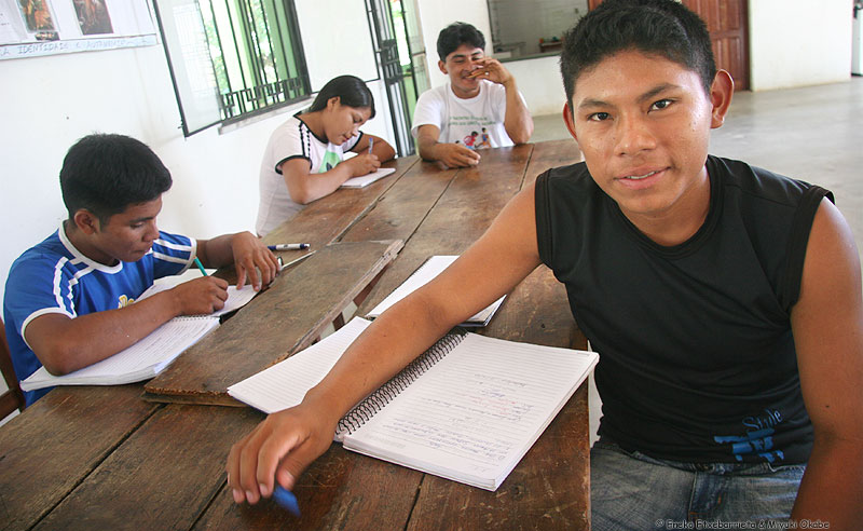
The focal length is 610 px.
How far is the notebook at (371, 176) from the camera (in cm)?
251.6
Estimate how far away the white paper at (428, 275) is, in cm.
129.2
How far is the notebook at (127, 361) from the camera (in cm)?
112.7
